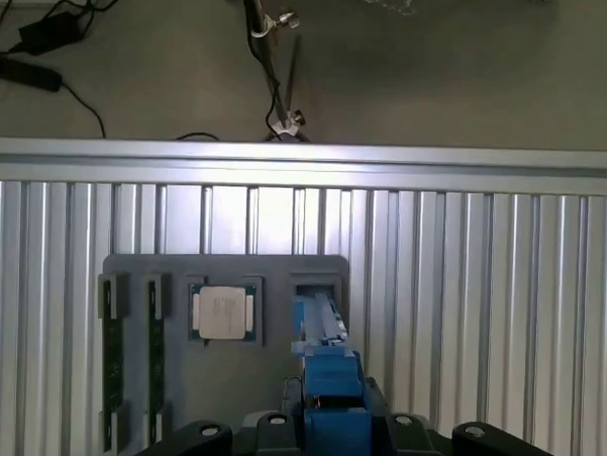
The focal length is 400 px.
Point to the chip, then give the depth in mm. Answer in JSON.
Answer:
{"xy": [223, 312], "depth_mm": 312}

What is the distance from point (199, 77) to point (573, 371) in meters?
1.174

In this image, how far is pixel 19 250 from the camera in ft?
1.105

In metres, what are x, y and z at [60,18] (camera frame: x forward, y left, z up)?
(1.166, 0.722, 0.620)

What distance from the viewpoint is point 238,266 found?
1.076 ft

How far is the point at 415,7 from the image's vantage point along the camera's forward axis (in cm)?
111.0

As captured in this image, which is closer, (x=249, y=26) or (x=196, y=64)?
(x=249, y=26)

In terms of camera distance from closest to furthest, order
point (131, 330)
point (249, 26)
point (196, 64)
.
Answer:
point (131, 330) < point (249, 26) < point (196, 64)

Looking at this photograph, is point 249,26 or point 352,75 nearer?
point 249,26

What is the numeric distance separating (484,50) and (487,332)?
3.802 feet

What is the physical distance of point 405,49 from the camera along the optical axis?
1.218 metres

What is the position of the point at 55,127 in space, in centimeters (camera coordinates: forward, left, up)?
(119.2, 75.5, 30.4)

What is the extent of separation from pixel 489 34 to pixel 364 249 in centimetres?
119.5

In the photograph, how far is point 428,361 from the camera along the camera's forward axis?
1.092ft

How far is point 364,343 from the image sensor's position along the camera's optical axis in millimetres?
333

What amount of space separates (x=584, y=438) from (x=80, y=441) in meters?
0.429

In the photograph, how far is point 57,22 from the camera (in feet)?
3.831

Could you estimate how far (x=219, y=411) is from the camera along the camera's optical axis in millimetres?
325
